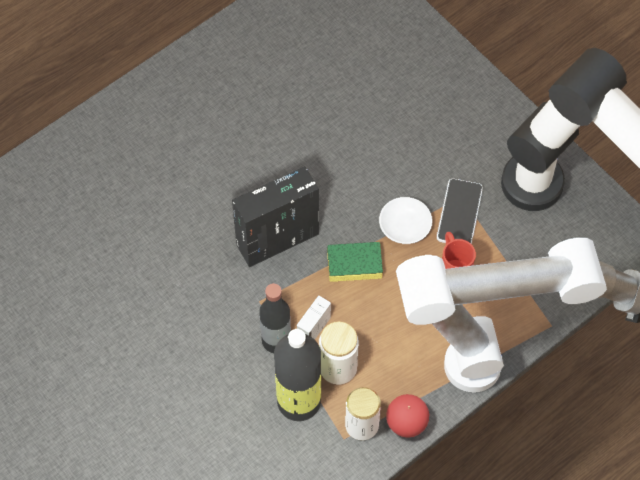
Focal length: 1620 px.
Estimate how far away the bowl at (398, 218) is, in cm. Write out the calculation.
True size ≈ 10.7 cm
Opposite edges: (380, 215), (430, 225)
Size in the image = √((430 − 380)² + (225 − 215)²) = 51 px
Distance = focal length × true size ÷ size in the image = 1620 × 10.7 ÷ 51 = 339.9 cm
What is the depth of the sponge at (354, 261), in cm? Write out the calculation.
True size ≈ 10.9 cm
Opposite edges: (328, 263), (381, 260)
Size in the image = √((381 − 328)² + (263 − 260)²) = 53 px
Distance = focal length × true size ÷ size in the image = 1620 × 10.9 ÷ 53 = 333.2 cm
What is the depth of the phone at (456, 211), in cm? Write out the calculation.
True size ≈ 7.2 cm
Opposite edges: (443, 209), (476, 216)
Size in the image = √((476 − 443)² + (216 − 209)²) = 34 px
Distance = focal length × true size ÷ size in the image = 1620 × 7.2 ÷ 34 = 343.1 cm
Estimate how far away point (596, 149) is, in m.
4.270
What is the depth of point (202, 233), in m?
3.401
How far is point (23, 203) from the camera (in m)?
3.435
